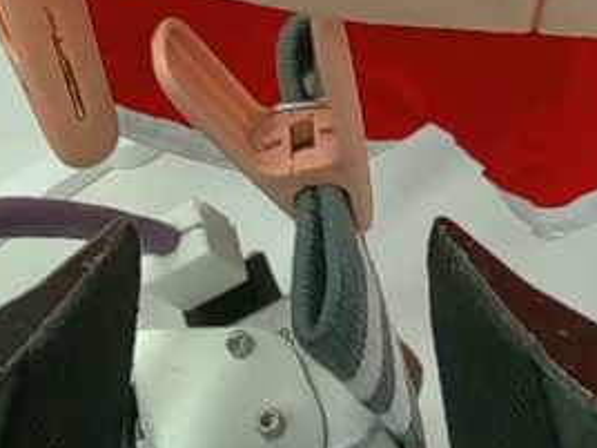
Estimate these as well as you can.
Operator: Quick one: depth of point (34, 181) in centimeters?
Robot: 61.5 centimetres
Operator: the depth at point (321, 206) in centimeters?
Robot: 14.9 centimetres
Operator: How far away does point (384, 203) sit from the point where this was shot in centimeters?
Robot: 62.9 centimetres
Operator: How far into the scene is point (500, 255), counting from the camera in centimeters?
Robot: 60.7 centimetres
